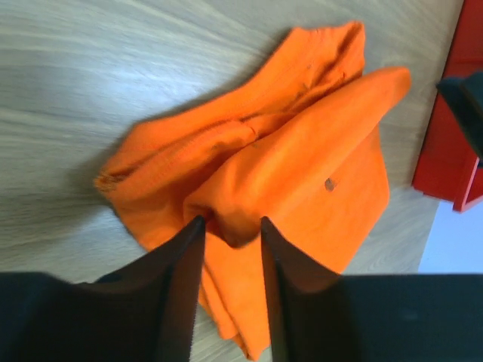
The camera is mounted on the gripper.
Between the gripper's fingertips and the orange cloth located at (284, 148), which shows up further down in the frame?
the gripper's fingertips
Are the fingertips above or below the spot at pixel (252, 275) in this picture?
above
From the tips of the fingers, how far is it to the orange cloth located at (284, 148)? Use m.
0.058
